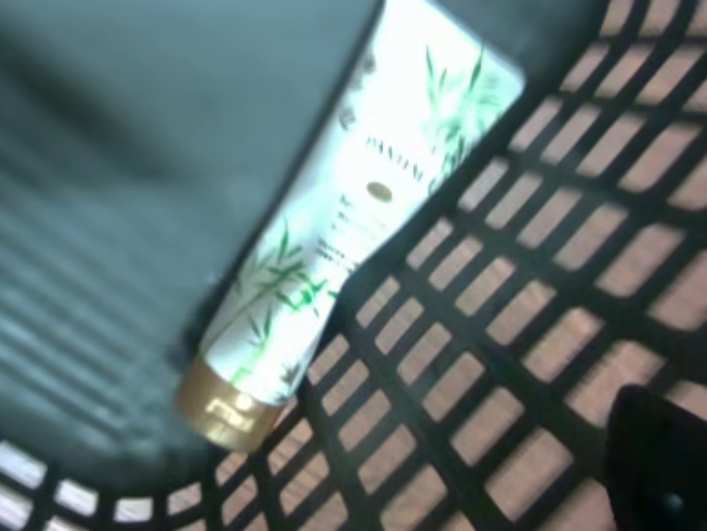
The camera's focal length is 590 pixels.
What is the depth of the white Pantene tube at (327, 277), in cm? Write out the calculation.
Physical size ≈ 21.2 cm
Edges: (237, 448), (462, 26)
Size in the image = sqrt((462 - 237)^2 + (448 - 26)^2) = 478 px
Distance from the camera = focal length * physical size / size in the image = 590 * 21.2 / 478 = 26.2 cm
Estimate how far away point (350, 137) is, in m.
0.257
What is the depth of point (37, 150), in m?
0.262
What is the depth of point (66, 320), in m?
0.282
